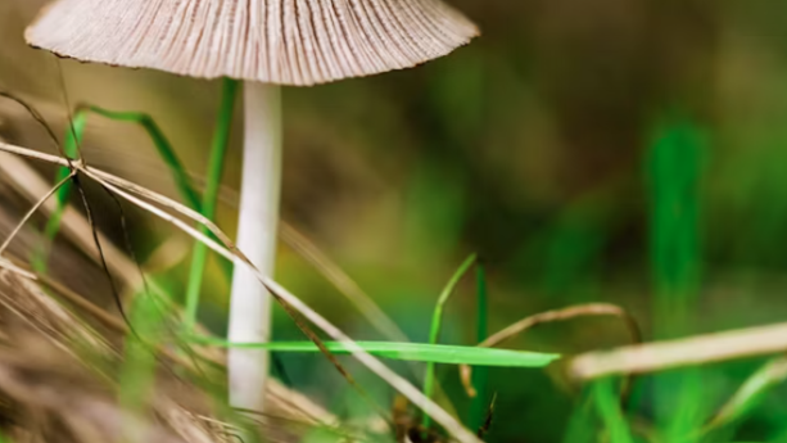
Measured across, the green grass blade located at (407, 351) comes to 0.1 cm.
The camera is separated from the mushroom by 10.2 cm.
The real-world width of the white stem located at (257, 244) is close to 0.3 cm.
